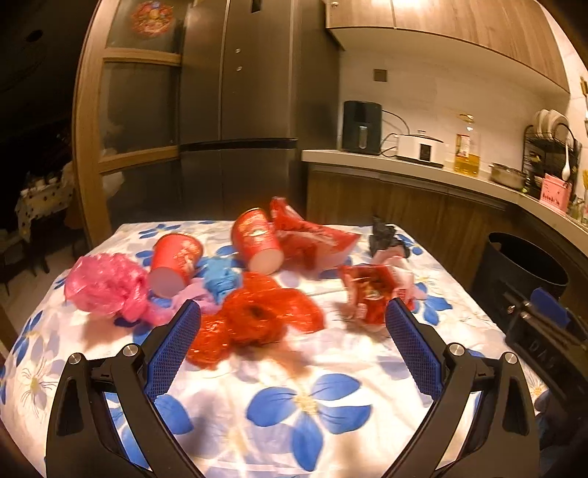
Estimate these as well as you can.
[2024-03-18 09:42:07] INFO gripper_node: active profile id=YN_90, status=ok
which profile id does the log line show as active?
the active profile id is YN_90.
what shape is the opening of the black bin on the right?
round, looks oval from this angle
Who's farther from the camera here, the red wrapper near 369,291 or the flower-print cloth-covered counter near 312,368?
Probably the red wrapper.
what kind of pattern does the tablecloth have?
it has big flowers with blue petals on a white background.
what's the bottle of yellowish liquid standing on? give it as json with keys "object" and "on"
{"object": "bottle of yellowish liquid", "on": "kitchen counter"}
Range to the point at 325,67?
Roughly 95.7 centimetres from the viewpoint.
